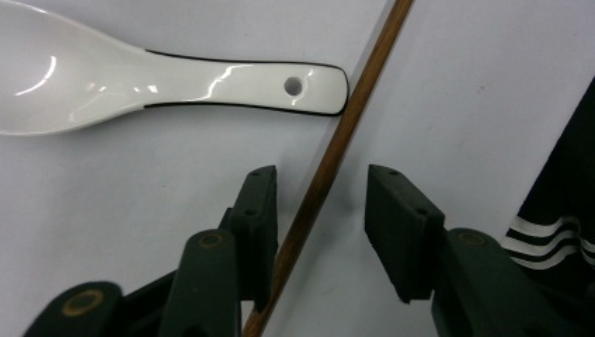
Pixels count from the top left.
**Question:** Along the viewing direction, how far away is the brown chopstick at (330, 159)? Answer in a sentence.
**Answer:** The range from the camera to the brown chopstick at (330, 159) is 11.4 cm.

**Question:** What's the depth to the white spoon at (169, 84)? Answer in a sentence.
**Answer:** In this image, the depth of the white spoon at (169, 84) is roughly 10.1 cm.

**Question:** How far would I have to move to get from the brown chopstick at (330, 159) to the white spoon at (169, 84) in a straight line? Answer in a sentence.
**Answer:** The segment joining the brown chopstick at (330, 159) and the white spoon at (169, 84) has a length of 6.2 cm.

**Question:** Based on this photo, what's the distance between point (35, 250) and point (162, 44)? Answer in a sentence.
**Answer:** The real-world distance between point (35, 250) and point (162, 44) is approximately 9.6 cm.

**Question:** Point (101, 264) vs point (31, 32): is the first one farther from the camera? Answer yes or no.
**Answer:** yes

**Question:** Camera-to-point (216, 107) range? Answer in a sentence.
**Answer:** Point (216, 107) has a depth from the camera of 11.2 cm.

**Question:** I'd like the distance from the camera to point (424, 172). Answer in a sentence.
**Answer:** The camera is separated from point (424, 172) by 11.5 cm.

